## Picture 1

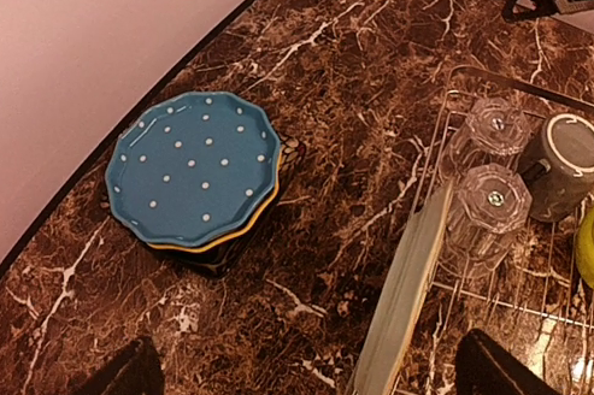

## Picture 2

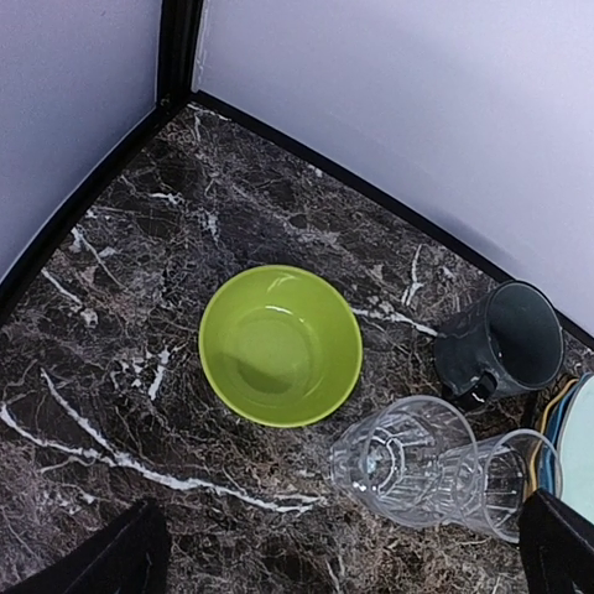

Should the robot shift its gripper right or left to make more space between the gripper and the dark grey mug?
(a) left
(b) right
a
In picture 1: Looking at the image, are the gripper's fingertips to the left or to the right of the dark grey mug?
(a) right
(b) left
b
